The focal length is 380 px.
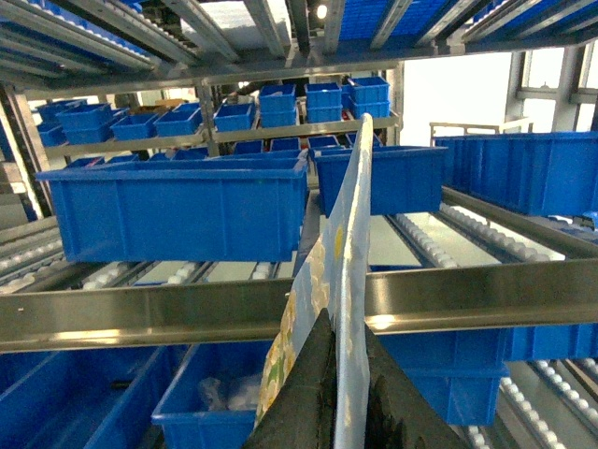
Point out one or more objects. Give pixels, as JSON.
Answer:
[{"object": "flower bag", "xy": [340, 253]}]

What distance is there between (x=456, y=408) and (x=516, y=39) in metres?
1.129

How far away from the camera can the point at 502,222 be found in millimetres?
904

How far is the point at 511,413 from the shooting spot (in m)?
1.064

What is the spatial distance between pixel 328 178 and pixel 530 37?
33.68 inches

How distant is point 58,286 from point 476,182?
1.066 meters

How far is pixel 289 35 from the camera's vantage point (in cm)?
106.8

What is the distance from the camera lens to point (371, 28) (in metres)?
1.079

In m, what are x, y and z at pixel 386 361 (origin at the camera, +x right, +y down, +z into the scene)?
(0.016, 0.026, 0.076)

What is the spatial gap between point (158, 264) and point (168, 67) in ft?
2.649

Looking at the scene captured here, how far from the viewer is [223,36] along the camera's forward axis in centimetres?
101.0

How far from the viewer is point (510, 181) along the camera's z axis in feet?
2.941

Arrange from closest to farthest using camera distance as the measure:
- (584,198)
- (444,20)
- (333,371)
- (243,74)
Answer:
(333,371) < (584,198) < (444,20) < (243,74)

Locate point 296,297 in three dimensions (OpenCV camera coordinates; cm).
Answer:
(-0.3, 2.6, 14.5)

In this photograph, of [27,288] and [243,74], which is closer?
[27,288]

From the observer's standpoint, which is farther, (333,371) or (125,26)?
(125,26)

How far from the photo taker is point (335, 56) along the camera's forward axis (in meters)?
1.203

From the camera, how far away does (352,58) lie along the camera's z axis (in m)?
1.198
